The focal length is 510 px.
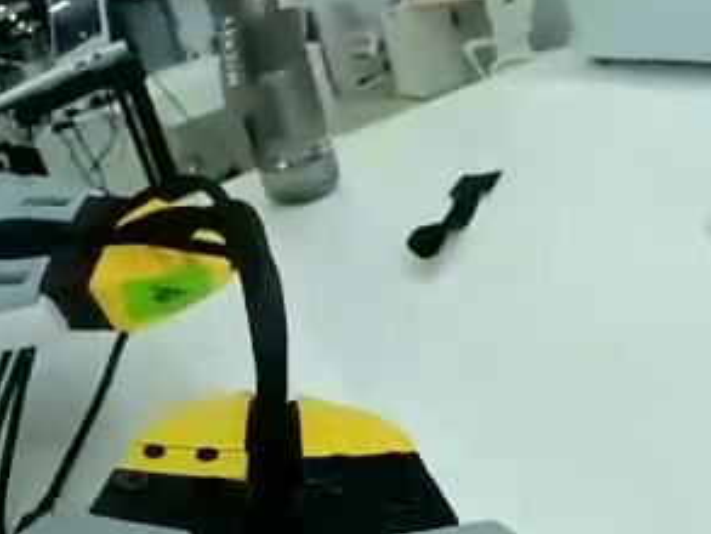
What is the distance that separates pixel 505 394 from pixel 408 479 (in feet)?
0.43

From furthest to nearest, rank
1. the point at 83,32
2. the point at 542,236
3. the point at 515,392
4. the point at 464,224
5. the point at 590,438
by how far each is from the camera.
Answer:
the point at 83,32 → the point at 464,224 → the point at 542,236 → the point at 515,392 → the point at 590,438

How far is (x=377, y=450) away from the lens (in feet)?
0.30

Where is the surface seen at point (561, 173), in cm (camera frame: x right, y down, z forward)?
(15.8, -6.4, 36.5)

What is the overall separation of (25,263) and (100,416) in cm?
10.9

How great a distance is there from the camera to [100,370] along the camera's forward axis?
276 mm

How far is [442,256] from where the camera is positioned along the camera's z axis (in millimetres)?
311

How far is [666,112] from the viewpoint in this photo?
40.6 cm

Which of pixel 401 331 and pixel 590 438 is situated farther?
pixel 401 331

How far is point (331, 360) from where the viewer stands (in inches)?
9.83

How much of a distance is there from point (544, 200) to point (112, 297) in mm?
280

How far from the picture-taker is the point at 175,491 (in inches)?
2.80

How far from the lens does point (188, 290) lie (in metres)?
0.16

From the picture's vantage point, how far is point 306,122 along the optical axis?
0.42 meters

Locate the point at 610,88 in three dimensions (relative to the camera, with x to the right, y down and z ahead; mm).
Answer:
(297, -185, 509)

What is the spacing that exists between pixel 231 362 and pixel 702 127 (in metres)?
0.40

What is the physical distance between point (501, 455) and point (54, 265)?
0.571ft

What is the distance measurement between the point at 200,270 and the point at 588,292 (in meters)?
0.18

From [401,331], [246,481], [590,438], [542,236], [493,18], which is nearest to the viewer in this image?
[246,481]

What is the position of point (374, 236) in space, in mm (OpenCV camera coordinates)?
(13, -21, 355)

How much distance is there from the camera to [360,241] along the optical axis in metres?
0.35

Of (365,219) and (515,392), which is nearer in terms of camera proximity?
(515,392)
